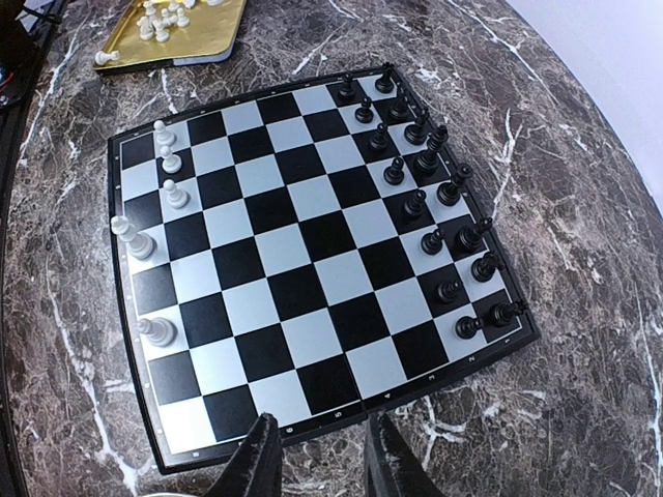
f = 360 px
**how far forward along the approach axis is the board at x=293, y=279 relative to the finger tips
[A] 8 centimeters [B] 14 centimeters**
B

**Give the along-axis distance from the fingertip plane to the gold tray at x=208, y=36.
[A] 178 centimeters [B] 104 centimeters [C] 61 centimeters [D] 36 centimeters**
D

**How far must the arm move sideways so the gripper is aligned with the gold tray at x=208, y=36?
[A] 13 centimeters to the left [B] 13 centimeters to the right**
A

**Still short of the white pawn at x=141, y=243 after the jaws advance 6 centimeters straight ahead?
[A] No [B] Yes**
B

**Should the hand be moved left or right to match up with the white pawn at x=141, y=243?
[A] right [B] left**
B

**Which direction, left or right, aligns the end effector with the board at x=293, y=279?
[A] right [B] left**
B

